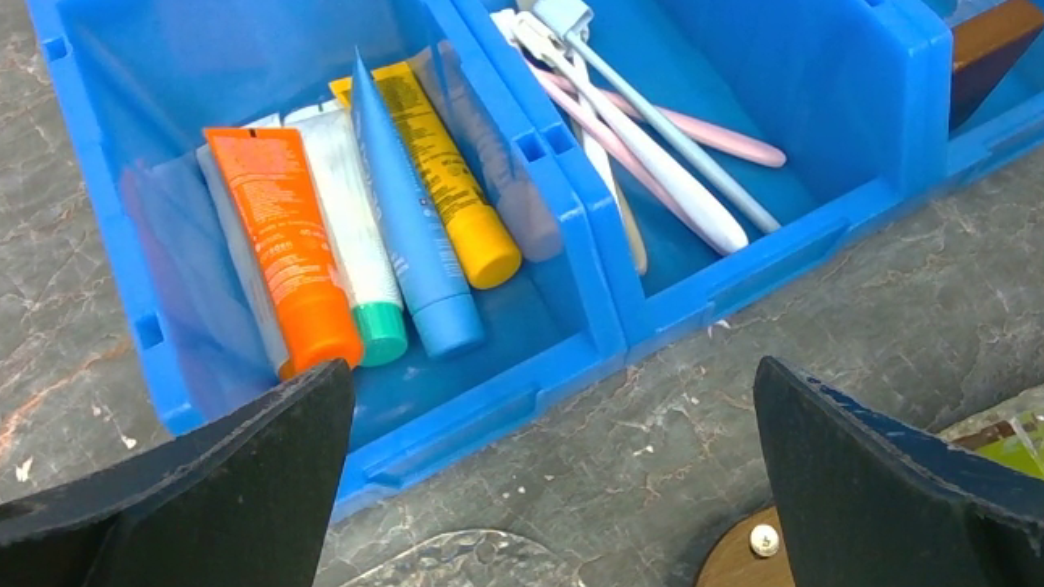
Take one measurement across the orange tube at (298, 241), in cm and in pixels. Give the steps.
Actual size ≈ 3.1 cm
Edge pixels: (255, 255), (326, 233)
Size in pixels = √((326 - 255)² + (255 - 233)²) = 74 px
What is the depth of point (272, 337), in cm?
30.6
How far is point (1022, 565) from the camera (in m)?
0.06
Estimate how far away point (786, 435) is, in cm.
12.9
